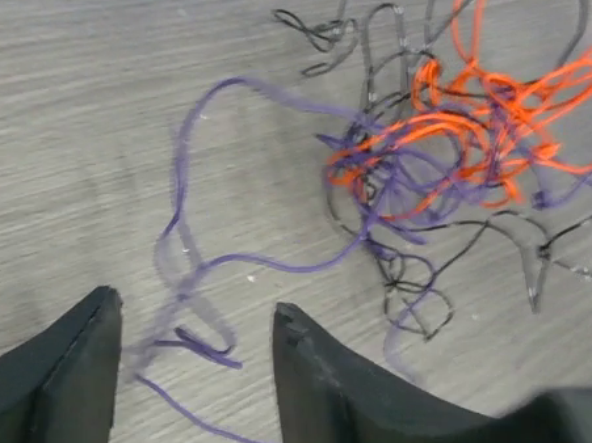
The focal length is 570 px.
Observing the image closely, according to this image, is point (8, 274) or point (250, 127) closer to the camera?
point (8, 274)

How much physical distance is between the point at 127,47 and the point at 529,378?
0.946ft

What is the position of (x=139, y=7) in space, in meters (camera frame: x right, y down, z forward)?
(-0.072, -0.099, 0.257)

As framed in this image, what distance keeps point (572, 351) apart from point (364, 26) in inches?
9.28

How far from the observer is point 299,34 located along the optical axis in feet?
1.00

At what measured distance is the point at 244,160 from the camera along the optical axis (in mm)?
272

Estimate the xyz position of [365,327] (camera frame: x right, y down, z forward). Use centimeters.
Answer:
(3.4, 5.3, 29.2)

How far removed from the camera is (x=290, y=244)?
0.28 m

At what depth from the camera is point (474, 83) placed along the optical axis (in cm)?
37.1

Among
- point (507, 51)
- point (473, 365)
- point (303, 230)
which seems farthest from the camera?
point (507, 51)

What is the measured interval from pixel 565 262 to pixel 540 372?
0.249 ft

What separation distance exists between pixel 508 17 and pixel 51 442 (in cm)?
41.0

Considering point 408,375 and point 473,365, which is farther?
point 473,365

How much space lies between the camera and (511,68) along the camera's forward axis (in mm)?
399

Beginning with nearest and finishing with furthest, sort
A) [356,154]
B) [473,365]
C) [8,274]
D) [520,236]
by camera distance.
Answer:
1. [8,274]
2. [356,154]
3. [473,365]
4. [520,236]

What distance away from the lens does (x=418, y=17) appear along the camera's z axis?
359 mm

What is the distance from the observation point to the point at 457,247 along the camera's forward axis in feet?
1.11

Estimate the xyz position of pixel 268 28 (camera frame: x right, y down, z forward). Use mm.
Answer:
(-15, -99, 295)

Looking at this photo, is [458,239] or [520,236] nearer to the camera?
[458,239]

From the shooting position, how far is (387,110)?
0.33 metres

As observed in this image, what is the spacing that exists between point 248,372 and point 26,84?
0.16 m

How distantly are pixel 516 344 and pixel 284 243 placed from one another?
0.16 m

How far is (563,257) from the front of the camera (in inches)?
15.32
